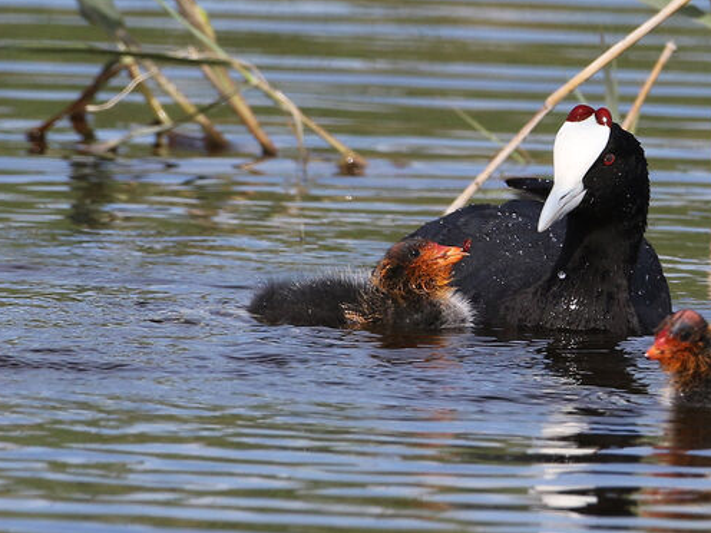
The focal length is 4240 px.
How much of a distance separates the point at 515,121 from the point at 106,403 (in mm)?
11369

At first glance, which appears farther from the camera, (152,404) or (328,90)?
(328,90)

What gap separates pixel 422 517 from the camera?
35.6 ft

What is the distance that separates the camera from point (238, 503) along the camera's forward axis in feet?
36.0

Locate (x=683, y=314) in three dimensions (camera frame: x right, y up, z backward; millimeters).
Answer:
(1037, -152, -13413)

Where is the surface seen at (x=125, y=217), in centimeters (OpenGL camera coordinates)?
(-105, 23, -1937)

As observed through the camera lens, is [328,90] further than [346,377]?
Yes

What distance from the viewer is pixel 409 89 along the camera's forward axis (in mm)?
26051

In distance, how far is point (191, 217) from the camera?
19540 mm

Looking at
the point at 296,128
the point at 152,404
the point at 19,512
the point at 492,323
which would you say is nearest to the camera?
the point at 19,512

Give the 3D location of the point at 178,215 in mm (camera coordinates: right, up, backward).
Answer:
(-817, 235, -19588)

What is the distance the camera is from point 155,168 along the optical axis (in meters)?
22.3

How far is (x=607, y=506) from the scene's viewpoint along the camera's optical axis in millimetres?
11281

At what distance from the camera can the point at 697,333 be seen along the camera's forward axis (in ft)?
44.0

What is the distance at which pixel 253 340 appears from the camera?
14.6 meters

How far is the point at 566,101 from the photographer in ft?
86.7

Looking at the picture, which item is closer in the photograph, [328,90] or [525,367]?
[525,367]

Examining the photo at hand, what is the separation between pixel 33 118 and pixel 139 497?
1329cm

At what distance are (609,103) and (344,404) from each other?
655cm

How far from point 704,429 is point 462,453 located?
120cm

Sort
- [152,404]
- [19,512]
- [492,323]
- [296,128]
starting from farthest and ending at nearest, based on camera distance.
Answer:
1. [296,128]
2. [492,323]
3. [152,404]
4. [19,512]

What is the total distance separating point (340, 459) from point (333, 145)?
10.1 metres

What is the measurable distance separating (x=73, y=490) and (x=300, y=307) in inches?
166
